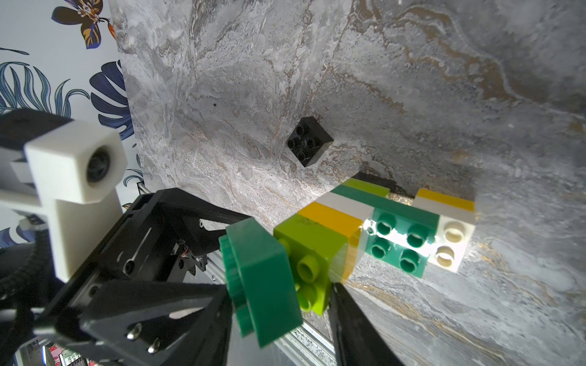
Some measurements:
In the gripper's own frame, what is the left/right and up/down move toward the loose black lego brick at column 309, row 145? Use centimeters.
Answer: right by 2.1 centimeters, then up by 2.9 centimeters
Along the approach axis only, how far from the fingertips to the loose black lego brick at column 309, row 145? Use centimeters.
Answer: approximately 11.8 centimeters
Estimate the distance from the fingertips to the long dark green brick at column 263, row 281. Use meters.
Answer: approximately 0.022 meters
